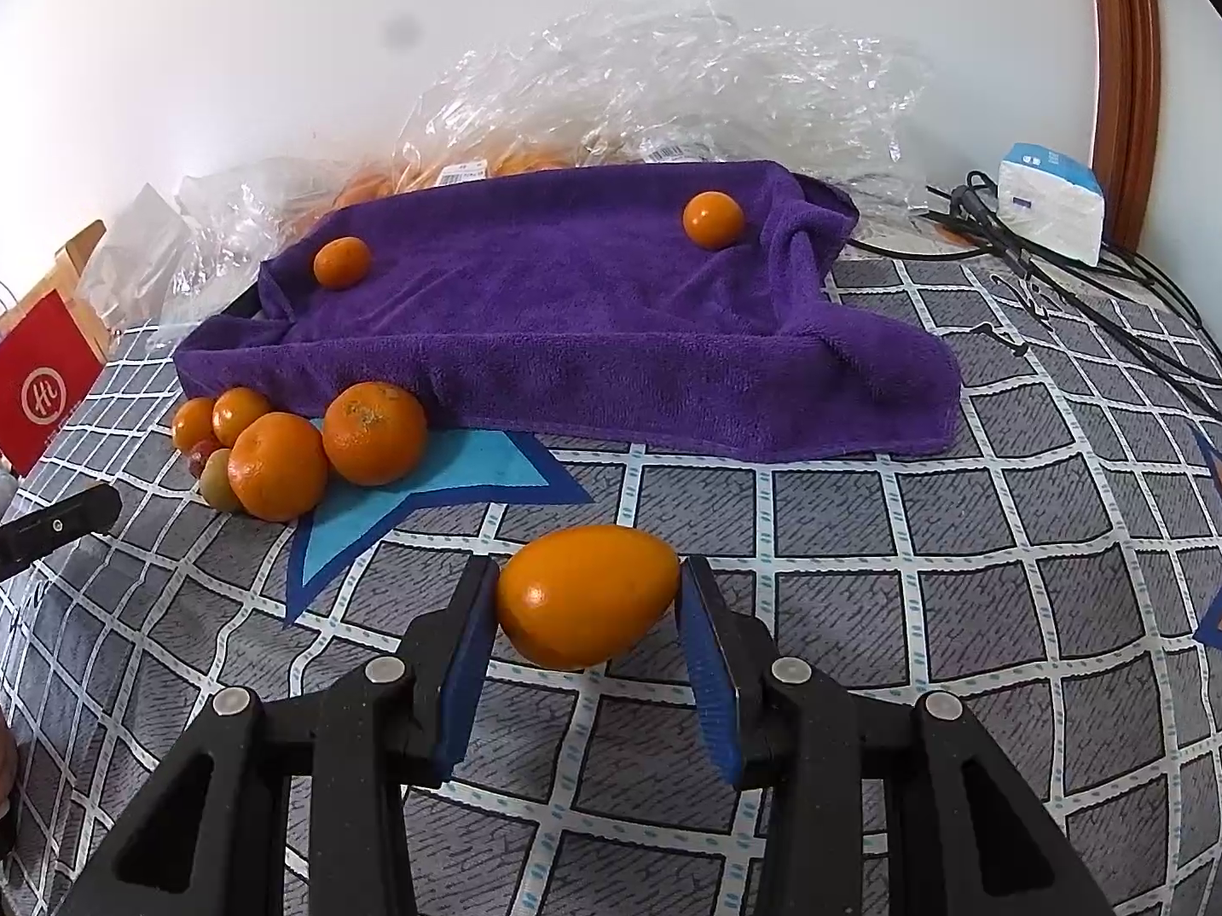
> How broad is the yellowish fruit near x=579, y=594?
0.039 m
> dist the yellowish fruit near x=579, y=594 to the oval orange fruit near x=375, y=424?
0.109 m
